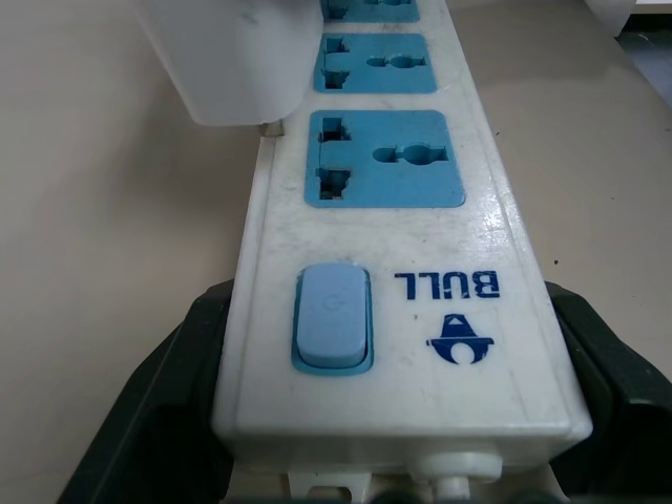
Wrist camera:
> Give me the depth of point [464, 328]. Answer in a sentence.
The scene depth at point [464, 328] is 66 millimetres.
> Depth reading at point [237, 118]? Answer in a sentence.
The photo places point [237, 118] at a depth of 75 millimetres.
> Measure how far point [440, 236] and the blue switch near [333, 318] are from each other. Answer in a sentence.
Point [440, 236] and the blue switch near [333, 318] are 26 millimetres apart.
